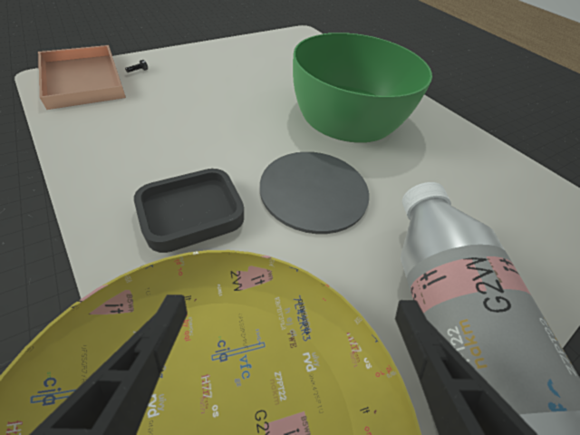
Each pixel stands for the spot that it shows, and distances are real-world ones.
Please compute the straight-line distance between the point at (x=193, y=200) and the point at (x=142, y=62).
~22.7 centimeters
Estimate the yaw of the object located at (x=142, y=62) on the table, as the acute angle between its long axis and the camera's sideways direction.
~49 deg
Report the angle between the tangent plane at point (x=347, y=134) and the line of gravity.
~24 deg
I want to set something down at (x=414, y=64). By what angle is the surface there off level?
~87 deg
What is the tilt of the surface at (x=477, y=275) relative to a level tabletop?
~20 deg
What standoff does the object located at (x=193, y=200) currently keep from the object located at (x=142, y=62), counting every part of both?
~19.7 centimeters
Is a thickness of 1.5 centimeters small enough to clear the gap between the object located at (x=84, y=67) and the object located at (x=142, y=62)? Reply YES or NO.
NO
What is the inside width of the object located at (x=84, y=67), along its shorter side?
~6.8 centimeters
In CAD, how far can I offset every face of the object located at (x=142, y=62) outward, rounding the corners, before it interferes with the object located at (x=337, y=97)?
~17.7 centimeters
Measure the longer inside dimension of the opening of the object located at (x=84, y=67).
~9.8 centimeters
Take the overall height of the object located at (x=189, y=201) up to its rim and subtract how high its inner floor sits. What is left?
~0.8 centimeters
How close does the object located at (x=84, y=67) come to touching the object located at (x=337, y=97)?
~17.6 centimeters
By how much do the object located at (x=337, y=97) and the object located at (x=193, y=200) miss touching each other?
~10.7 centimeters
